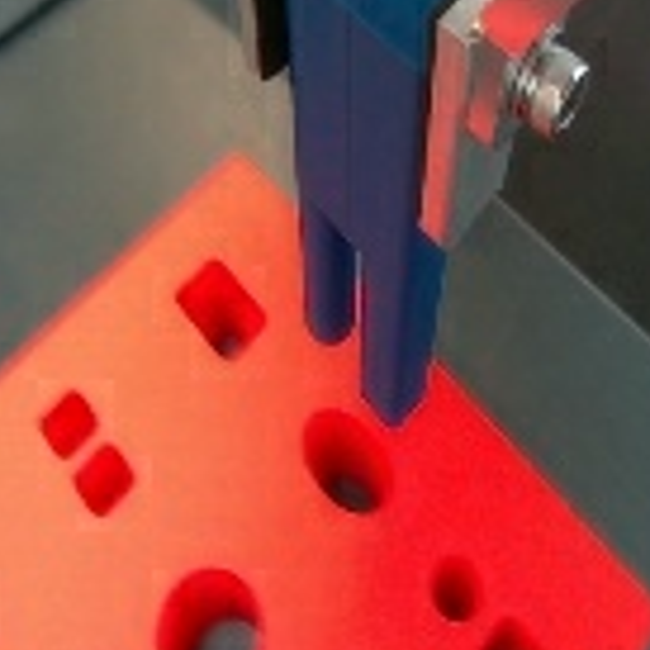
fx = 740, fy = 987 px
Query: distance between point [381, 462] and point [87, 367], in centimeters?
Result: Approx. 12.3 centimeters
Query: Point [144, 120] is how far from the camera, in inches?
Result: Approx. 16.7 inches
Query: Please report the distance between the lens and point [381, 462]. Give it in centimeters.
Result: Approx. 29.4 centimeters
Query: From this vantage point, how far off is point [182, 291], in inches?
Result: Approx. 12.6 inches
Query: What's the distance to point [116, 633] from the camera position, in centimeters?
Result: Approx. 26.3 centimeters
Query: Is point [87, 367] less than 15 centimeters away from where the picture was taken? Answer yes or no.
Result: No
